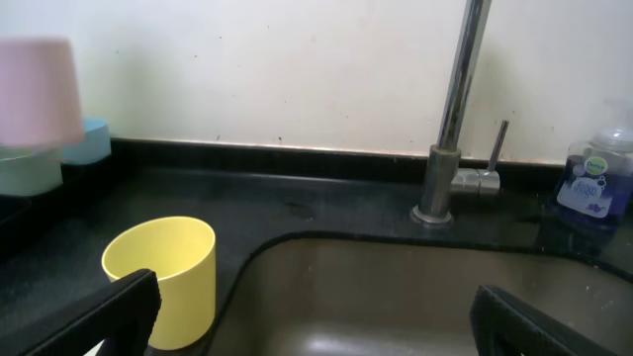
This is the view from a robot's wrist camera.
For the yellow cup to reach the faucet, which vertical direction in the image does it need to move?
up
If the yellow cup stays put, which way does the faucet go to reach it, right or left?
left
To get to the faucet, which way along the depth axis does the yellow cup move, closer to the camera or farther from it?
farther
